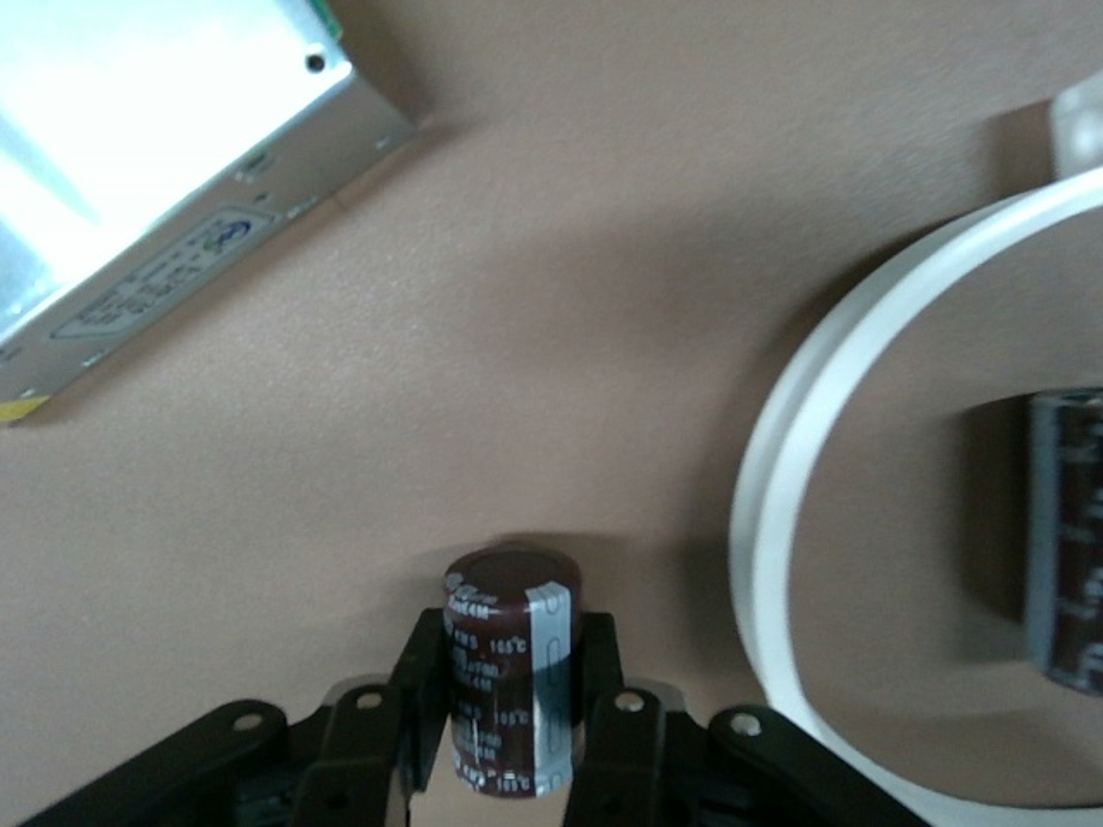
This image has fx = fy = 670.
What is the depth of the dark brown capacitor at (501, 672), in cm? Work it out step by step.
Physical size ≈ 2.4 cm
Endpoints: (452, 672), (571, 672)
Size in the image = 571 − 452 = 119 px
Depth = focal length × physical size ÷ size in the image = 670 × 2.4 ÷ 119 = 13.5 cm
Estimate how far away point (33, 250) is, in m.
0.12
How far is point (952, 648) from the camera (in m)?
0.16
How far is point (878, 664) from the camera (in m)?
0.17
